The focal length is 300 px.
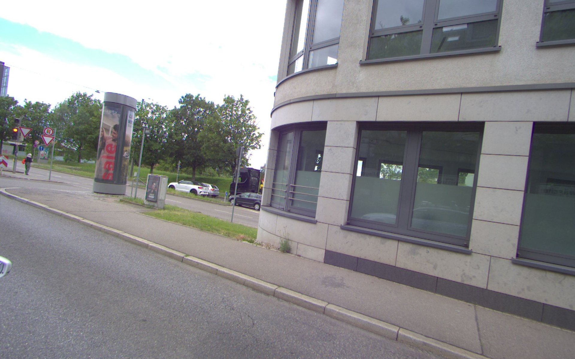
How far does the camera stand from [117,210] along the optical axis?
30.4ft

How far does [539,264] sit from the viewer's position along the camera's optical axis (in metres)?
4.24

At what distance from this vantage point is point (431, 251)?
4.93m

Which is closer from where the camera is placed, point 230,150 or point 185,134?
point 230,150

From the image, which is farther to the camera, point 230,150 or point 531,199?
point 230,150

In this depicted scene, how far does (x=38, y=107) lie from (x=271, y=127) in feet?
192

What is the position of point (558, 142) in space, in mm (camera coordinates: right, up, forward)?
(5431, 867, 5945)

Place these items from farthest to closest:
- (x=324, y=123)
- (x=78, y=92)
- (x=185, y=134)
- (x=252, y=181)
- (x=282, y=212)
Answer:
(x=78, y=92) > (x=185, y=134) > (x=252, y=181) > (x=282, y=212) > (x=324, y=123)

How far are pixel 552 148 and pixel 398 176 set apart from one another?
3903 mm

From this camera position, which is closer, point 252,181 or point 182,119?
point 252,181

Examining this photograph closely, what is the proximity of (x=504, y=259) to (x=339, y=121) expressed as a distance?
3513 mm

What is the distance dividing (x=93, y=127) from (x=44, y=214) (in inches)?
1548

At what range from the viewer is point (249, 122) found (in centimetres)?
3547

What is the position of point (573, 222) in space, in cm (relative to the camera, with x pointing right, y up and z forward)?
(410, -48, 425)

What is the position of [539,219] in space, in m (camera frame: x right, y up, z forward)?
(3.75, -0.47, 4.42)

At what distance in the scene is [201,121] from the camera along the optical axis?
4082cm

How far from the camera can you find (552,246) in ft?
14.2

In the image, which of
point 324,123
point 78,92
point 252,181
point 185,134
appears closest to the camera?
point 324,123

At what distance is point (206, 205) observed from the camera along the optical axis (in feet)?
79.1

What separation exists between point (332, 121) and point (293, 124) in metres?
1.03

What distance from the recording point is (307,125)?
6602 millimetres

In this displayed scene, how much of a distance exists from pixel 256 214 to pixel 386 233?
61.2 feet

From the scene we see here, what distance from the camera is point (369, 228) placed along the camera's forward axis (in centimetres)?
566
